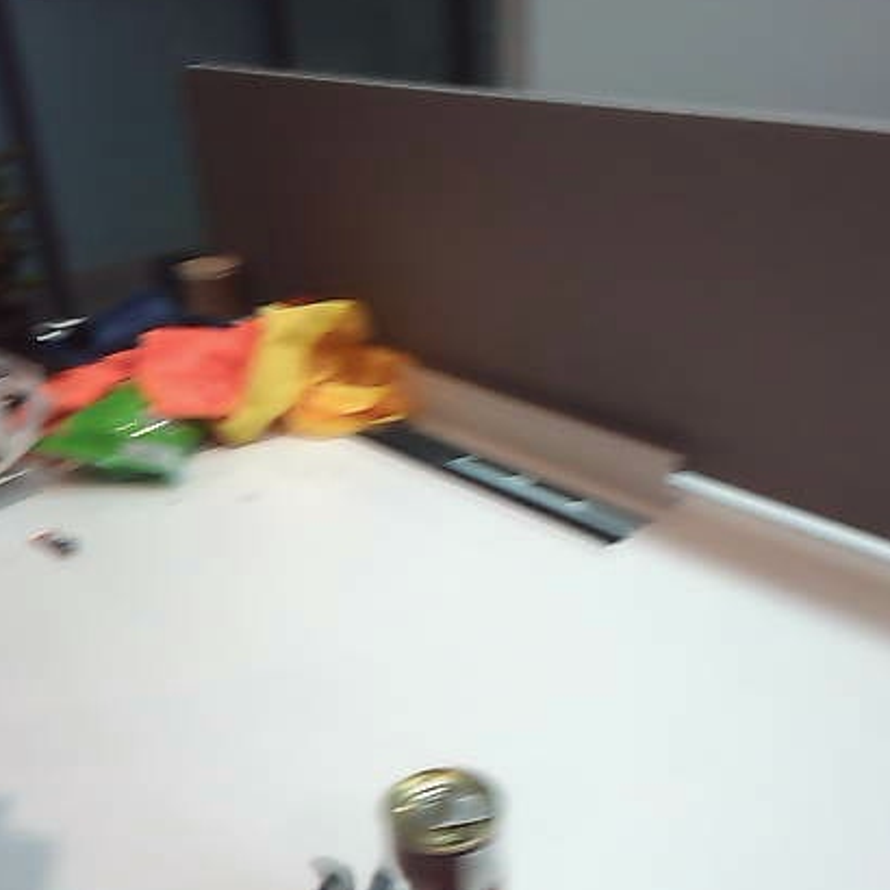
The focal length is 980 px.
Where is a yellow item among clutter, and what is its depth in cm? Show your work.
Position in the image: (335, 385)
Edge pixels: (250, 374), (408, 362)
Apparent size = √((408 − 250)² + (374 − 362)²) = 158 px
True size ≈ 17.9 cm
Depth = focal length × true size / apparent size = 980 × 17.9 / 158 = 111.0 cm
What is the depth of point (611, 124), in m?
0.823
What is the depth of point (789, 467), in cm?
84.2
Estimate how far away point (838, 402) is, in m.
0.784
